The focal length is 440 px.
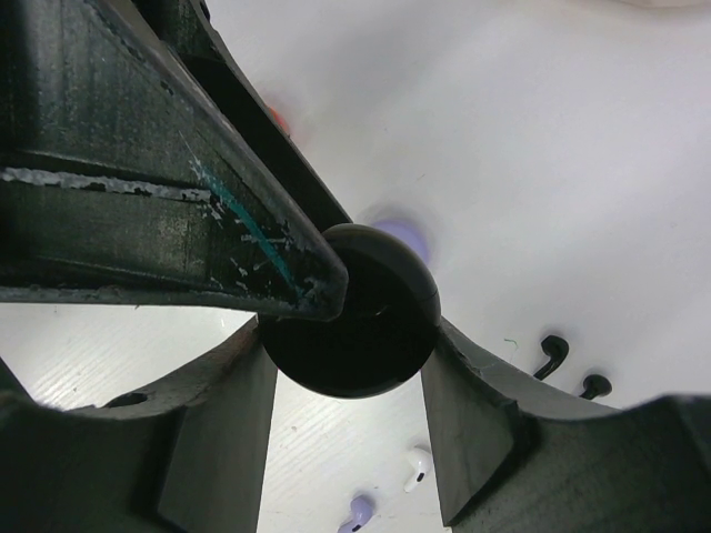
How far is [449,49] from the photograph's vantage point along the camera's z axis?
0.28 metres

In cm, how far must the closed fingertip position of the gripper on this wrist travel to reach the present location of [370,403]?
16.5

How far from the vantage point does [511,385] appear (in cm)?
8.2

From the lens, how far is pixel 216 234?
0.283ft

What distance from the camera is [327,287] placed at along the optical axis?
0.10m

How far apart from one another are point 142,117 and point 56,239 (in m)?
0.03

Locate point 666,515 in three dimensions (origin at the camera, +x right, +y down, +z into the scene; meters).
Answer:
(0.028, 0.022, 0.039)

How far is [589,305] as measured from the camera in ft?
0.91

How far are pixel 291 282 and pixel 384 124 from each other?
0.21m

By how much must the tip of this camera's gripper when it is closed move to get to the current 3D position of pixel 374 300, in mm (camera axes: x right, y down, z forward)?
(7, -9, -42)

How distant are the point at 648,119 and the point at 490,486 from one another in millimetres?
279

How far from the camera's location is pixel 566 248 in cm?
27.6

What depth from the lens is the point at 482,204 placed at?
0.917 ft

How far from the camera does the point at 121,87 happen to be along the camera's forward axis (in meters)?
0.07

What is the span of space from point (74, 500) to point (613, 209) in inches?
11.94

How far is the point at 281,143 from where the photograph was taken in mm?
122

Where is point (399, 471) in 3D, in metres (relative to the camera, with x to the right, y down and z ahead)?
(0.030, 0.140, 0.297)

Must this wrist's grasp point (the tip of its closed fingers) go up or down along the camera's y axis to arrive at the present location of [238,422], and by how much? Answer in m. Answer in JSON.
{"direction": "down", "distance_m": 0.017}

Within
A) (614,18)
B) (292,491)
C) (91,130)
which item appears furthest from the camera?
(292,491)

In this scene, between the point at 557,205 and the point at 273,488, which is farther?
the point at 273,488

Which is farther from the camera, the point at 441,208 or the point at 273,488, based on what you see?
the point at 273,488

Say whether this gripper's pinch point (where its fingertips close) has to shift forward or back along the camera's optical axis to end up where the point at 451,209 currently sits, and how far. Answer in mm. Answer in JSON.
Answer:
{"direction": "forward", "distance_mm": 132}

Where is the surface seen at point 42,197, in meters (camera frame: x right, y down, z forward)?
(-0.057, -0.013, 0.078)

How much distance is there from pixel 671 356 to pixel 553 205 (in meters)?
0.12

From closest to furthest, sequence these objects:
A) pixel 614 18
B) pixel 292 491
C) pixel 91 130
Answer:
pixel 91 130 → pixel 614 18 → pixel 292 491

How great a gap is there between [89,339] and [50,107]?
0.29 metres

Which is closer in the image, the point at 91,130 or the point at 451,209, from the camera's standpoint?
the point at 91,130
